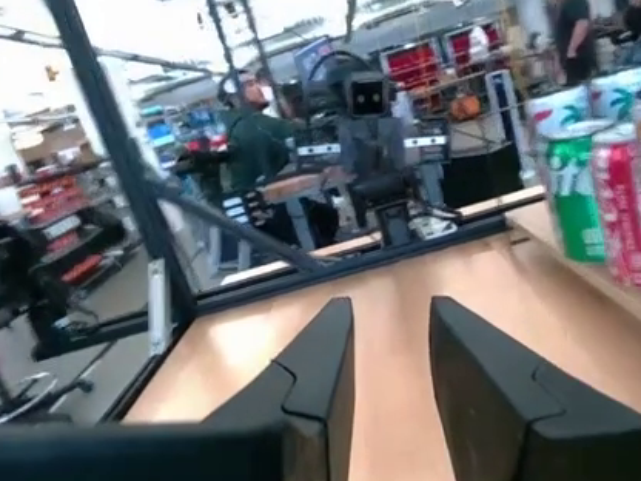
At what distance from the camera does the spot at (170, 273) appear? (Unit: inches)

31.1in

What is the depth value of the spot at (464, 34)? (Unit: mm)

4101mm

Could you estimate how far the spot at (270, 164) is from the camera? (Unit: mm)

2310mm

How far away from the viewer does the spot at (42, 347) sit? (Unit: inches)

33.0in

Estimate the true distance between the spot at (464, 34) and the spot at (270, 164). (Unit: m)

2.668m

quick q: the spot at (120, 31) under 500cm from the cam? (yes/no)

Yes

